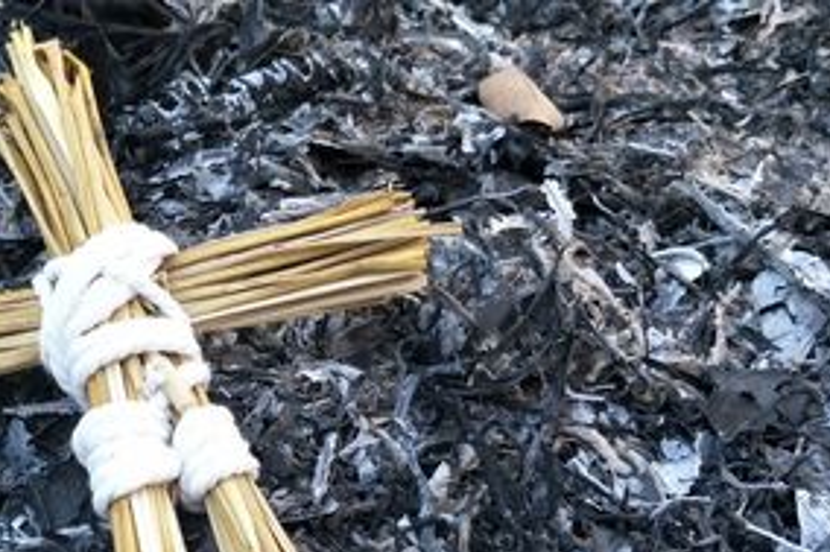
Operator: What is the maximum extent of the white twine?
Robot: 6.1cm.
